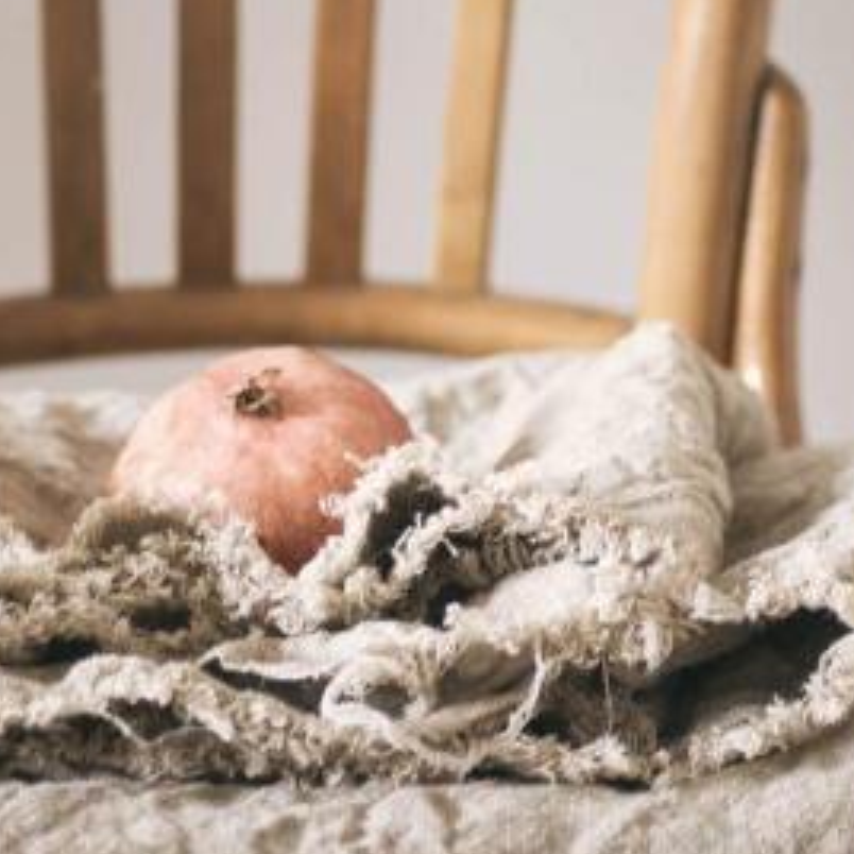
The 3D distance between the pomegranate @ x=262, y=444 and the beige cloth @ x=313, y=709 comes to 0.10m.
The estimated distance from point x=807, y=788 to point x=275, y=737 is 0.15m.
The camera sees the pomegranate @ x=262, y=444 at a depth of 1.52m.
